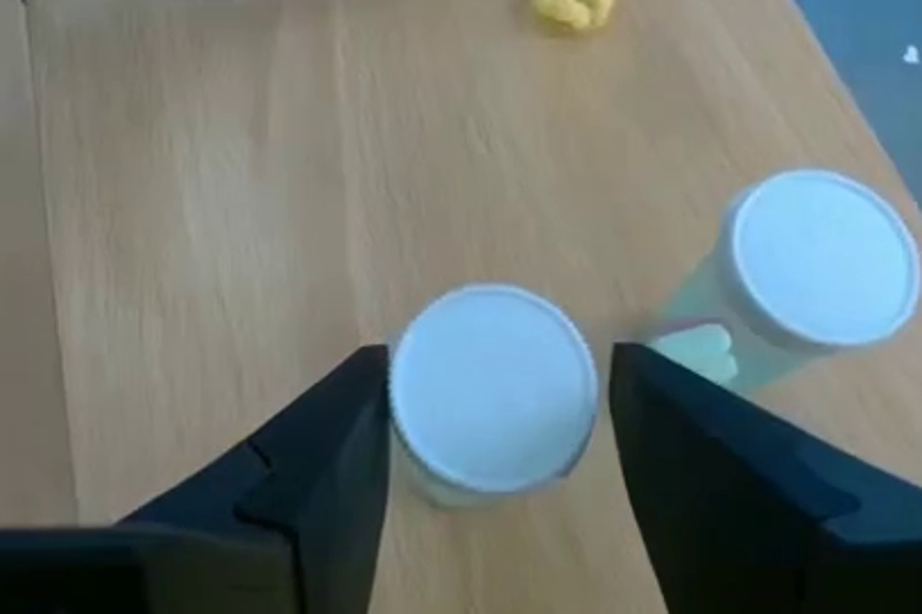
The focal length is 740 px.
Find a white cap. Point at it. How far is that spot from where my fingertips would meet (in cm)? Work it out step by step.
Where the fingertips would meet: pixel (514, 372), depth ≈ 10.9 cm
White cap: pixel (490, 374), depth ≈ 9.5 cm
Forward = object depth - fingertip depth = 9.5 - 10.9 = -1.4 cm
Right of the fingertips ≈ -0.4 cm
Down from the fingertips ≈ -0.2 cm
Straight-line distance = √(forward² + right² + down²) = √((-1.4)² + (-0.4)² + (-0.2)²) = 1.5 cm
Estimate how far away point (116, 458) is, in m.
0.145
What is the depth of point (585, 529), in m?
0.146
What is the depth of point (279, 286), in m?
0.162
